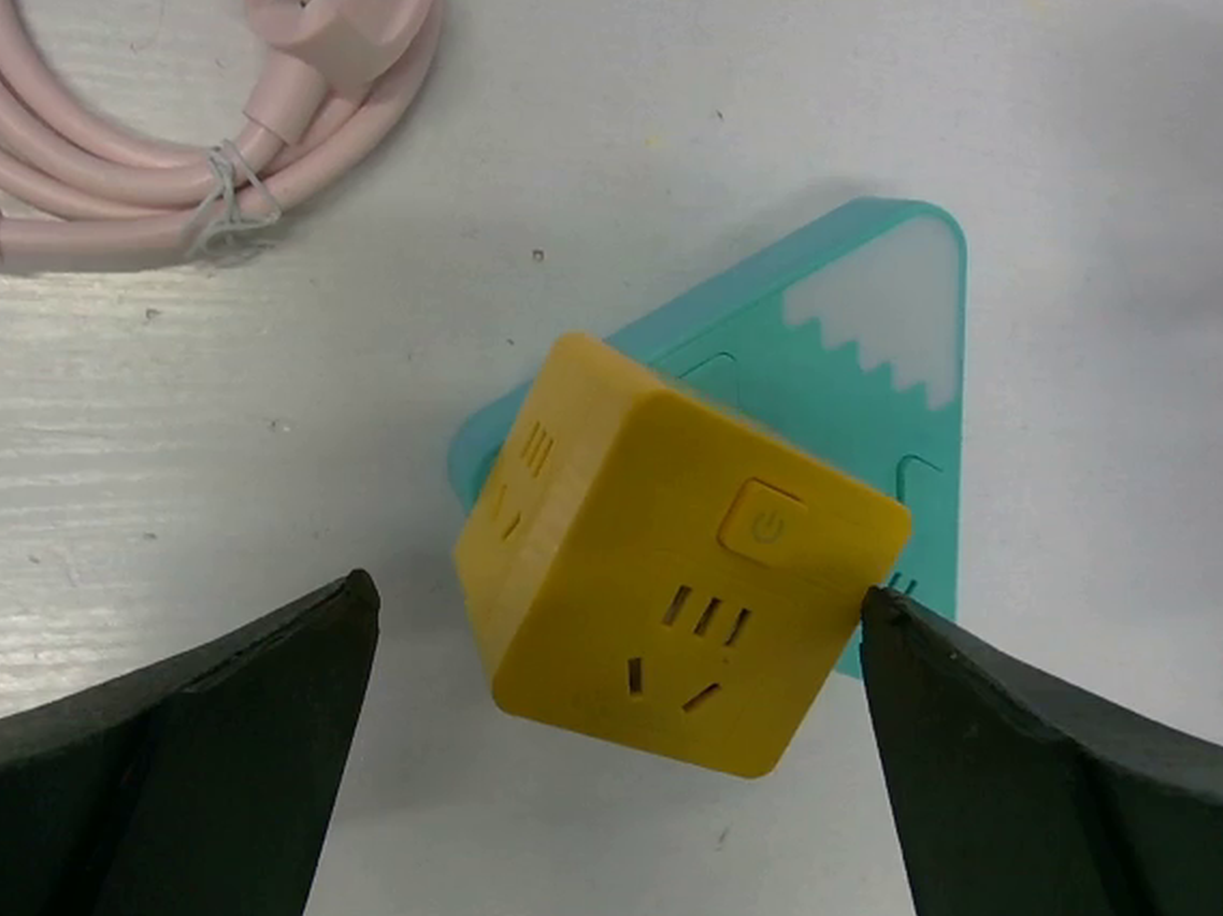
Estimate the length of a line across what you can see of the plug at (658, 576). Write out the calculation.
Real span ≈ 5.8 cm
Opposite edges: (576, 729), (743, 420)
Span in the image = √((743 - 576)² + (729 - 420)²) = 351 px
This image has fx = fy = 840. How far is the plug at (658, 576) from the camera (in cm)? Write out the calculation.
Distance from the camera = focal length · real span / span in the image = 840 · 5.8 / 351 = 13.9 cm
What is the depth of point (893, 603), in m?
0.132
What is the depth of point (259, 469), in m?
0.193
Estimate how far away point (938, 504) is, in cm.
22.4
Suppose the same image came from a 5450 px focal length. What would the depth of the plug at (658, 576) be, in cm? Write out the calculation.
Distance from the camera = focal length · real span / span in the image = 5450 · 5.8 / 351 = 90.1 cm
